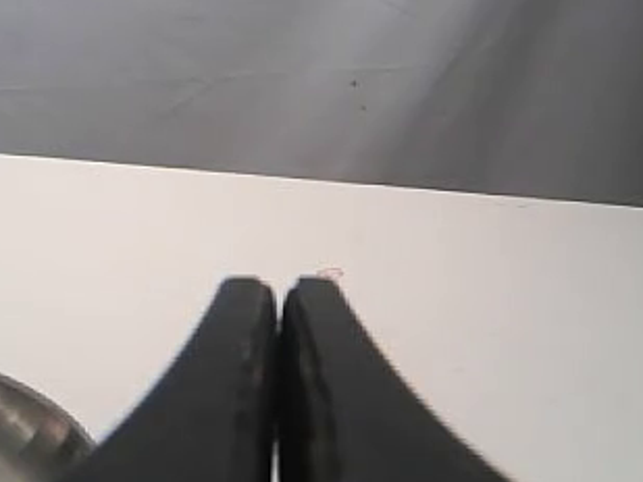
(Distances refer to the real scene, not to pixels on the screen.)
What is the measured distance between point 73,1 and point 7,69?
120 millimetres

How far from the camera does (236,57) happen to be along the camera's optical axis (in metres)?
1.231

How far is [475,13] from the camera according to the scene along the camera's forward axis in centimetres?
123.0

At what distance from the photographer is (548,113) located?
1.297 metres

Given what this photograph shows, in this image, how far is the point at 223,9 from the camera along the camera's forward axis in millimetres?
1204

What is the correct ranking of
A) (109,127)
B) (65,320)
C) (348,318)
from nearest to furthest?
1. (348,318)
2. (65,320)
3. (109,127)

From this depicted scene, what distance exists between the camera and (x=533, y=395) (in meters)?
0.522

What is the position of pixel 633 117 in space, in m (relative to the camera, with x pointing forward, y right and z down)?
(1.309, 0.392, -0.157)

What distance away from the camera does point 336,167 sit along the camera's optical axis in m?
1.303

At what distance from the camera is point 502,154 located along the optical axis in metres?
1.318

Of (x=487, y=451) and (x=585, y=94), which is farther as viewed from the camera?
(x=585, y=94)

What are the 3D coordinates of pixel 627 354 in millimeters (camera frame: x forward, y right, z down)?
(563, 160, 58)

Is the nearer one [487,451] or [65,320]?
[487,451]

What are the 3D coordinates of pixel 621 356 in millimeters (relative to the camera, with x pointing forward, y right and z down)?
(560, 156, 59)

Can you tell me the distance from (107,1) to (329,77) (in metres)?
0.286

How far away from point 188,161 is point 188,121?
0.173 feet

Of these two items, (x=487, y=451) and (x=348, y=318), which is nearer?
(x=348, y=318)

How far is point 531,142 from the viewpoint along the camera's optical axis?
4.307ft

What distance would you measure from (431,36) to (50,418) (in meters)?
0.895

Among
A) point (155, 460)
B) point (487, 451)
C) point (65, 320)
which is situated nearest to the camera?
point (155, 460)

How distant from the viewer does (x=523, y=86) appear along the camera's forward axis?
4.189 feet

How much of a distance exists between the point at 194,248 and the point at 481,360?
0.601 feet

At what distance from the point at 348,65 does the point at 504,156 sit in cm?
23.7
